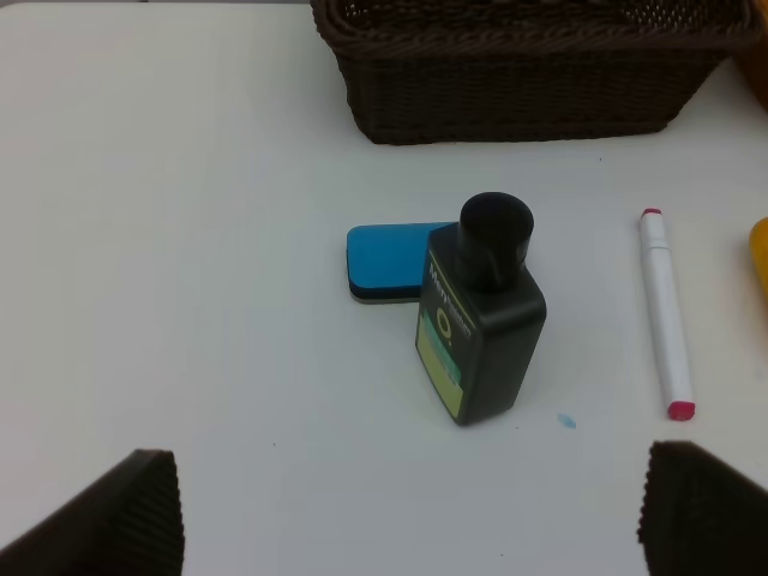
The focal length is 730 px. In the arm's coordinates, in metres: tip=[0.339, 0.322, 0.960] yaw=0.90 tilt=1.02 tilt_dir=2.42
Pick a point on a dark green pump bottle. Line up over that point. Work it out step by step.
Dark green pump bottle: pixel (481, 306)
Where the gripper would land: below the picture
Error right in the picture ≈ 0.051 m
Error up in the picture ≈ 0.134 m
Picture right, in the arm's axes = (cos(yaw), sin(yaw)) = (cos(0.90), sin(0.90)) = (0.622, 0.783)
Picture up, in the arm's axes = (-sin(yaw), cos(yaw)) = (-0.783, 0.622)
Move = error right * picture right + error up * picture up = 0.051 * (0.622, 0.783) + 0.134 * (-0.783, 0.622) = (-0.073, 0.123) m
Target = tip + move = (0.339, 0.322) + (-0.073, 0.123) = (0.266, 0.445) m
Distance to move = sqrt((-0.073)^2 + 0.123^2) = 0.143 m
Lined up to begin with (within 0.02 m)? 0.143 >= 0.02, so no
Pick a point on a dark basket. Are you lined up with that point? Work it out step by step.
Dark basket: pixel (438, 71)
Where the gripper would land: below the picture
Error right in the picture ≈ 0.043 m
Error up in the picture ≈ 0.328 m
Picture right, in the arm's axes = (cos(yaw), sin(yaw)) = (cos(0.90), sin(0.90)) = (0.622, 0.783)
Picture up, in the arm's axes = (-sin(yaw), cos(yaw)) = (-0.783, 0.622)
Move = error right * picture right + error up * picture up = 0.043 * (0.622, 0.783) + 0.328 * (-0.783, 0.622) = (-0.230, 0.238) m
Target = tip + move = (0.339, 0.322) + (-0.230, 0.238) = (0.109, 0.560) m
Distance to move = sqrt((-0.230)^2 + 0.238^2) = 0.331 m
Lined up (within 0.02 m)? 0.331 >= 0.02, so no
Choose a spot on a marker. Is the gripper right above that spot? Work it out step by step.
Marker: pixel (670, 347)
Where the gripper would land: below the picture
Error right in the picture ≈ 0.180 m
Error up in the picture ≈ 0.169 m
Picture right, in the arm's axes = (cos(yaw), sin(yaw)) = (cos(0.90), sin(0.90)) = (0.622, 0.783)
Picture up, in the arm's axes = (-sin(yaw), cos(yaw)) = (-0.783, 0.622)
Move = error right * picture right + error up * picture up = 0.180 * (0.622, 0.783) + 0.169 * (-0.783, 0.622) = (-0.020, 0.246) m
Target = tip + move = (0.339, 0.322) + (-0.020, 0.246) = (0.319, 0.568) m
Distance to move = sqrt((-0.020)^2 + 0.246^2) = 0.247 m
Lined up (within 0.02 m)? 0.247 >= 0.02, so no
